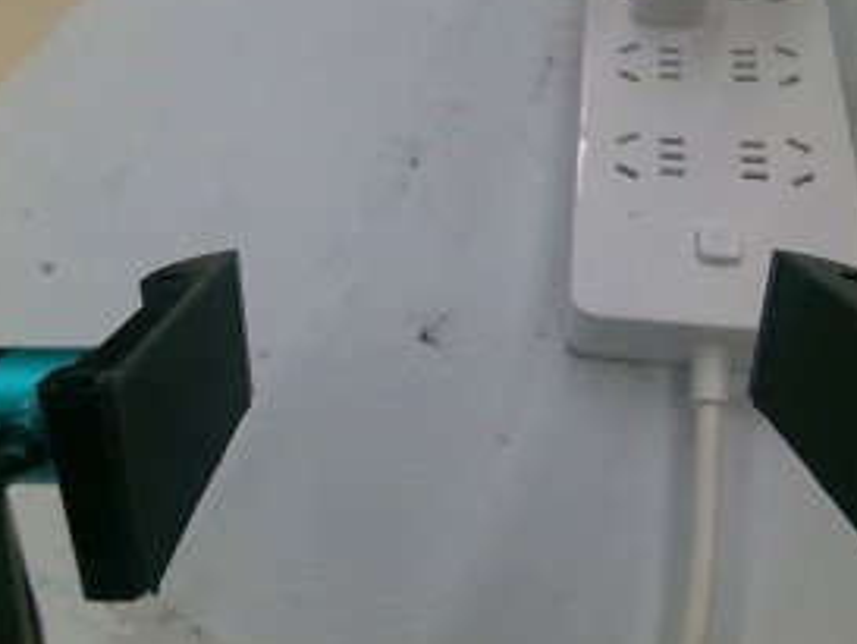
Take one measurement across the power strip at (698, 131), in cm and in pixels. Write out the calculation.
Physical size ≈ 8.5 cm
Edges: (582, 124), (848, 141)
Apparent size = √((848 − 582)² + (141 − 124)²) = 267 px
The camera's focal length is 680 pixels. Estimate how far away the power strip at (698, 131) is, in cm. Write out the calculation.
Depth = focal length × physical size ÷ apparent size = 680 × 8.5 ÷ 267 = 21.6 cm
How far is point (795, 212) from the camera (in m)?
0.21
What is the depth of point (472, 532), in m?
0.20
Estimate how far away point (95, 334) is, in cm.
24.8
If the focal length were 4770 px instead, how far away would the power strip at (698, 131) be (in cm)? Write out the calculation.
Depth = focal length × physical size ÷ apparent size = 4770 × 8.5 ÷ 267 = 151.9 cm
